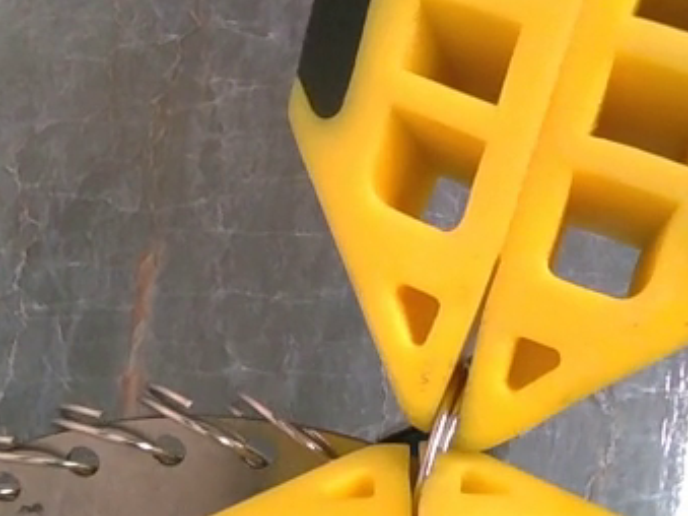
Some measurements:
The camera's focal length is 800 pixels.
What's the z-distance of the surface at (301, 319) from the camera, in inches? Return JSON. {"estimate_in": 8.3}
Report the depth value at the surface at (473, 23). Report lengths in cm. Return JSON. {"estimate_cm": 7.4}
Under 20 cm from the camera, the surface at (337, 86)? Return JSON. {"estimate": true}
